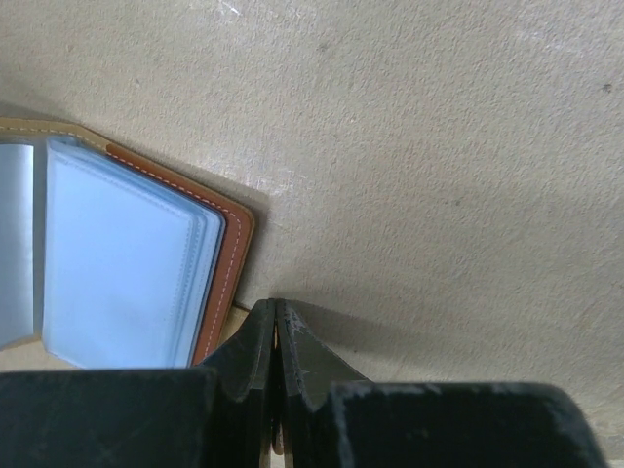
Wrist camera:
In this picture, how far from the camera is the spot at pixel (x=249, y=120)? Tell me briefly. The depth is 12.7 centimetres.
Check: the spot at pixel (x=459, y=55) nearer than 6 centimetres to camera? True or false? False
Where along the depth axis is the spot at pixel (x=561, y=24), counting from the camera? Tell me briefly. The spot at pixel (x=561, y=24) sits about 10.0 centimetres away.
distance from the spot at pixel (x=84, y=254) to the spot at pixel (x=249, y=120)? Tell me briefly. approx 7.6 centimetres
how far away is the spot at pixel (x=417, y=252) from the camera in this shot
Tell me briefly. Depth: 13.0 centimetres.
How far from the camera would you say the spot at pixel (x=162, y=321) is? Tell me briefly. The camera is 14.7 centimetres from the spot at pixel (x=162, y=321).
